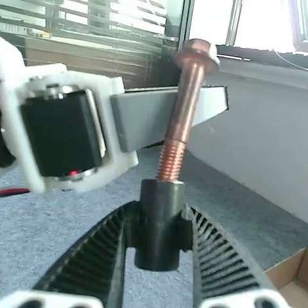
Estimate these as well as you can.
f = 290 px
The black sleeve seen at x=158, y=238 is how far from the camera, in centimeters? The depth is 10.9 centimeters.
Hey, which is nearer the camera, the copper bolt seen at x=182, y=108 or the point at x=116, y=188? The copper bolt seen at x=182, y=108 is nearer.
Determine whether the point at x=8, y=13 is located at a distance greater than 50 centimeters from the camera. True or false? True
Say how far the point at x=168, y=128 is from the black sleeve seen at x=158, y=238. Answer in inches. Estimated: 1.9 inches.
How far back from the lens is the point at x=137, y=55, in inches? I'd say 30.8 inches.
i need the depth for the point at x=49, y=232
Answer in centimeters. 44.1 centimeters or so.
